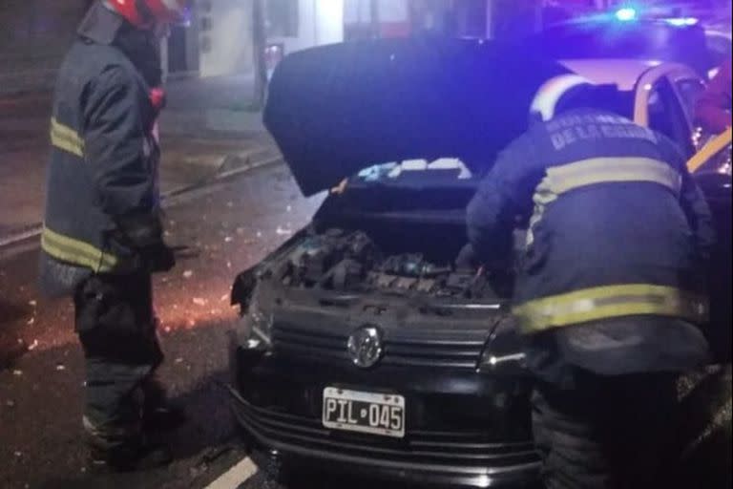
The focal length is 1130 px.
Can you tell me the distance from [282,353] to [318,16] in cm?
2054

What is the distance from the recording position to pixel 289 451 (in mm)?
4234

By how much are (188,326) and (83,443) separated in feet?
6.09

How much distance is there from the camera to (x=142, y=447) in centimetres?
502

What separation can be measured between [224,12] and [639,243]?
72.0 feet

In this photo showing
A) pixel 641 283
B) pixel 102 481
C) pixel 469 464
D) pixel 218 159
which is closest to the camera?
pixel 641 283

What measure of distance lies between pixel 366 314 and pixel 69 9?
20.2 m

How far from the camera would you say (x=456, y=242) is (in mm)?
5230

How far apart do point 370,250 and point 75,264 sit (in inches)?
50.5

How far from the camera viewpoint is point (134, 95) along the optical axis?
15.0 feet

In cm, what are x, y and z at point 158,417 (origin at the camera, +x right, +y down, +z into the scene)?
(-100, 83, 544)

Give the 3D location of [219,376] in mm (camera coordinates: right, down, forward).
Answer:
(-802, 724, 6184)

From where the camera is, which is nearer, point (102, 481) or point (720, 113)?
point (720, 113)

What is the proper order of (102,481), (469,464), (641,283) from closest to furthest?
(641,283) → (469,464) → (102,481)

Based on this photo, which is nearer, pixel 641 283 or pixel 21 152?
pixel 641 283

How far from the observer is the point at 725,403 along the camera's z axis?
9.88 feet

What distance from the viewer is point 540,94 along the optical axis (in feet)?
12.2

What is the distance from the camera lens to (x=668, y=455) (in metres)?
3.74

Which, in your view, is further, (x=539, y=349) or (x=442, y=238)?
(x=442, y=238)

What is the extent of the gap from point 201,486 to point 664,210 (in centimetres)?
248

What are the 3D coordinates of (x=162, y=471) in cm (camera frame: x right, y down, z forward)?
(-90, 100, 498)

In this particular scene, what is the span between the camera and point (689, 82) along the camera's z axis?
227 inches

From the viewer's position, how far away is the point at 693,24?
5.89 m
